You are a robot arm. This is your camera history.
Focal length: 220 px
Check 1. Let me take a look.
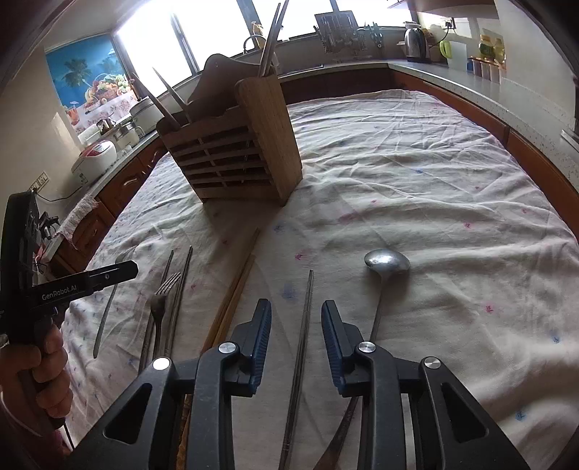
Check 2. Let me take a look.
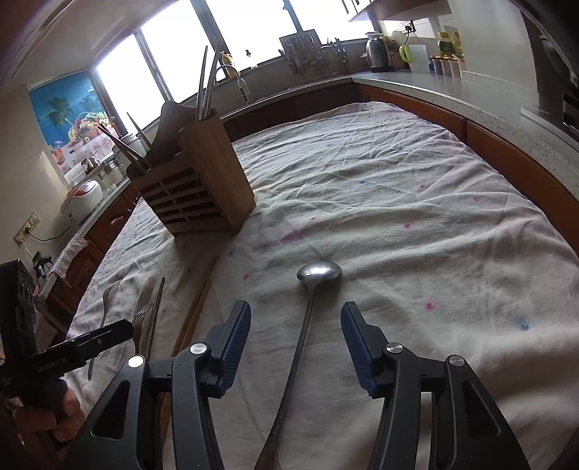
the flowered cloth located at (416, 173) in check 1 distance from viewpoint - 215mm
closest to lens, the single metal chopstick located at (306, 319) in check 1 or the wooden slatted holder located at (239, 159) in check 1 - the single metal chopstick
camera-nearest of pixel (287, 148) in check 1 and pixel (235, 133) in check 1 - pixel (235, 133) in check 1
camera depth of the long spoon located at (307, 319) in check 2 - 154mm
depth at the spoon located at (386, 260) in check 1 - 153mm
